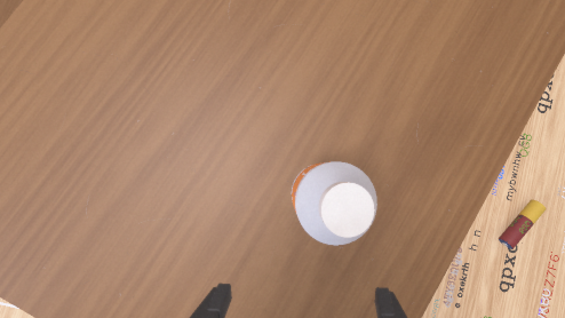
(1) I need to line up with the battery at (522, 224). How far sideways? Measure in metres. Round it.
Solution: right by 0.19
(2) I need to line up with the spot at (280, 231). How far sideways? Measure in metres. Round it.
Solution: left by 0.03
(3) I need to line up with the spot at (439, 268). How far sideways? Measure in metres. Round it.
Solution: right by 0.11
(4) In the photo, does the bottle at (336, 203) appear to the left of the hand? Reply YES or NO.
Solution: NO
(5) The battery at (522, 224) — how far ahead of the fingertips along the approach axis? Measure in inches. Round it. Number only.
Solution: 6
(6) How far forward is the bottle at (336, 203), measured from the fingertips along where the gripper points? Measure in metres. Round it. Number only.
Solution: 0.05
